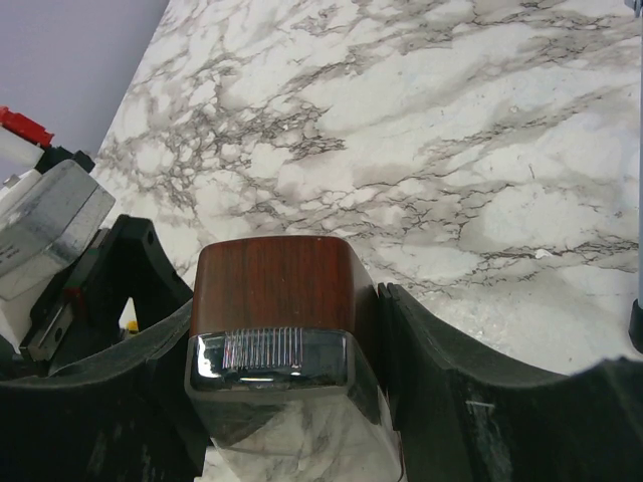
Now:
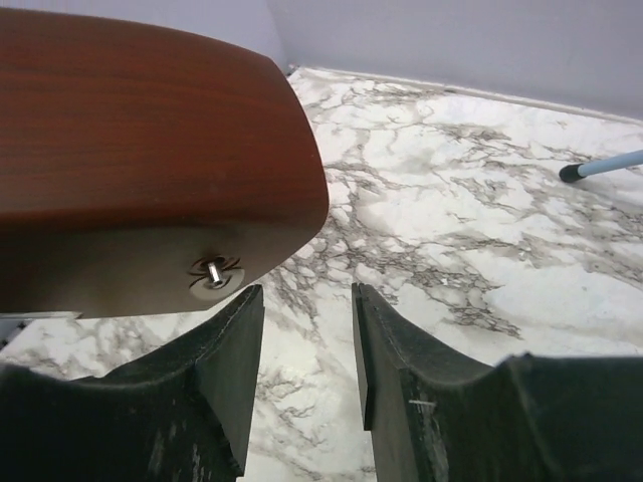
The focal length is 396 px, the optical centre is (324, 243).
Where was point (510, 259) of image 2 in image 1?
[338, 78]
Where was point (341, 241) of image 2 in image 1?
[210, 132]
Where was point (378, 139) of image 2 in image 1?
[234, 22]
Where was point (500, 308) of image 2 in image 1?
[329, 129]
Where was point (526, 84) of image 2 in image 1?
out of view
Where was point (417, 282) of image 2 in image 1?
[265, 139]
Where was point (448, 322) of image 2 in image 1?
[288, 162]
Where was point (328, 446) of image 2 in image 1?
hidden
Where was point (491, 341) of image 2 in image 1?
[321, 163]
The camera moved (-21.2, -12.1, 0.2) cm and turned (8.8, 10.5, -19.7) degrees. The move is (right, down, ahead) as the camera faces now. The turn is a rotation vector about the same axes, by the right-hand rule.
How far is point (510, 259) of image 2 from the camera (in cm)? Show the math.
Match in image 1: (338, 78)
Lens distortion: small
Without the rotation = (338, 78) rotated by (-8.8, -10.5, 19.7) degrees = (310, 146)
Shift in x = 310 - 510 = -200 px
Pixels from centre = 310 - 324 = -14 px
Depth = (focal length * move right - pixels from centre * move ahead) / shift = (396 * (-21.2) - (-14) * 0.2) / (-200) = (-8395.2 - (-2.8)) / (-200) = -8392.4 / (-200) = 42.0 cm
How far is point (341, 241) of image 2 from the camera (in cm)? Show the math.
Match in image 1: (210, 132)
Lens distortion: small
Without the rotation = (210, 132) rotated by (-8.8, -10.5, 19.7) degrees = (170, 145)
Shift in x = 170 - 341 = -171 px
Pixels from centre = 170 - 324 = -154 px
Depth = (focal length * move right - pixels from centre * move ahead) / shift = (396 * (-21.2) - (-154) * 0.2) / (-171) = (-8395.2 - (-30.8)) / (-171) = -8364.4 / (-171) = 48.9 cm
